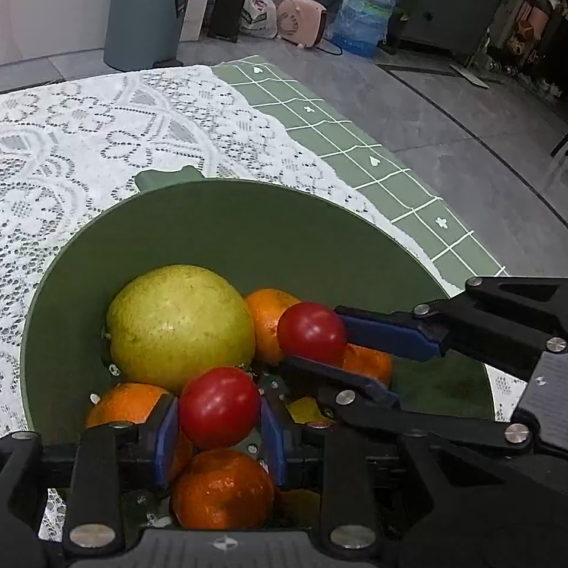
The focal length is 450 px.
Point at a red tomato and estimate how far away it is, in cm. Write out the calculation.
Pixel: (220, 406)
Edge pixels: (214, 368), (223, 447)
Span in the image = sqrt((223 - 214)^2 + (447 - 368)^2) = 80 px
Real span ≈ 2.7 cm
Distance from the camera = focal length * real span / span in the image = 450 * 2.7 / 80 = 15.2 cm
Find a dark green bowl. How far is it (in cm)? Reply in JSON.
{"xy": [282, 225], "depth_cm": 23.1}
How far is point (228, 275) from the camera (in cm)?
24.0
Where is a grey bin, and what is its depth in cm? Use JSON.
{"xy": [148, 9], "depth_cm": 111.8}
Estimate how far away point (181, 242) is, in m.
0.218
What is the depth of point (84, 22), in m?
1.221
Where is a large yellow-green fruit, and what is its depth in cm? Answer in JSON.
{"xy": [181, 326], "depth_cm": 18.6}
